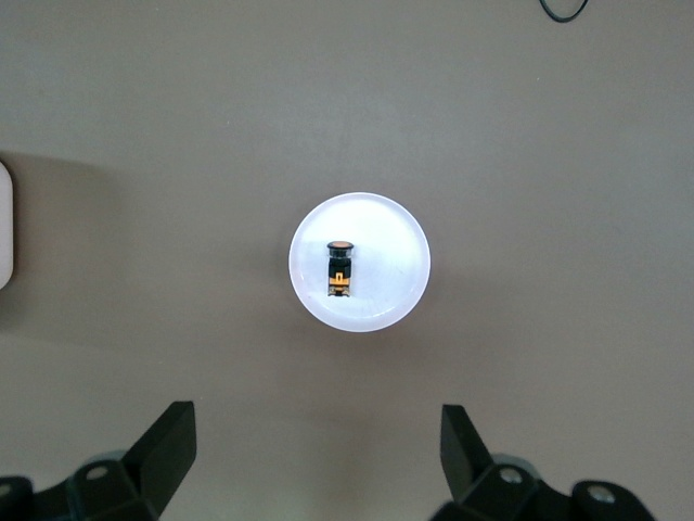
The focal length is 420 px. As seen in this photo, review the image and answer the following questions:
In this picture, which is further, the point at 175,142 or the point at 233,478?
the point at 233,478

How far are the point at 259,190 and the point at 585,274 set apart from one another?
45.1 cm

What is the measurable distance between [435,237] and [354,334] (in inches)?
6.89

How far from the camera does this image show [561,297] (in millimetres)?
568

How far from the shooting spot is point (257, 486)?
631 mm

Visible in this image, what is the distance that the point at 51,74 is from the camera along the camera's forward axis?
542 mm

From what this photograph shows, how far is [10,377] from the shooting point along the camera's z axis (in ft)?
2.02

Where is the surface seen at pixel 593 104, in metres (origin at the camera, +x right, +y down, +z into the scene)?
(0.308, -0.199, 0.526)

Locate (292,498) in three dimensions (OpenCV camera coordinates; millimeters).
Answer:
(-87, 359, 633)

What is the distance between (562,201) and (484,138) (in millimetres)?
133

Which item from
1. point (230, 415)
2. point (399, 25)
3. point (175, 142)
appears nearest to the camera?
point (399, 25)

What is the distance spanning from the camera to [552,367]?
58.5 centimetres

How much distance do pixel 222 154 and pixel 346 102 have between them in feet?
0.58

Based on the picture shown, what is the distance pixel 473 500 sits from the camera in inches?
3.73

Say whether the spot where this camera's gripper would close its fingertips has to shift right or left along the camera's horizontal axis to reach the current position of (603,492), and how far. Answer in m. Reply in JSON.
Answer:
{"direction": "right", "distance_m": 0.069}

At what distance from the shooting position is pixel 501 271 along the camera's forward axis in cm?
56.5

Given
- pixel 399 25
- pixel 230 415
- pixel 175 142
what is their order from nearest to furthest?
1. pixel 399 25
2. pixel 175 142
3. pixel 230 415

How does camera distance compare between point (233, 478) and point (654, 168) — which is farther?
point (233, 478)

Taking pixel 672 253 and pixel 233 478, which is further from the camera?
pixel 233 478

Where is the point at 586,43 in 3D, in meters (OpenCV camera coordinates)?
(0.293, -0.270, 0.514)

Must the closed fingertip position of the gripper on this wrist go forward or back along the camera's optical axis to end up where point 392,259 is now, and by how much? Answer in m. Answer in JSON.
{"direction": "forward", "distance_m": 0.402}

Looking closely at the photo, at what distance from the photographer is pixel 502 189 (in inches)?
21.55

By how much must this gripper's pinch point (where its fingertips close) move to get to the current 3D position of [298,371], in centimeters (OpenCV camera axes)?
(-6.2, 9.7, 43.5)

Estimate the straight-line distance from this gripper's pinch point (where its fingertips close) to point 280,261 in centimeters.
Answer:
42.3

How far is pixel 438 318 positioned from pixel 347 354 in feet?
0.45

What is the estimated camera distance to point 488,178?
1.790ft

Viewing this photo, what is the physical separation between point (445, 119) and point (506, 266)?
210mm
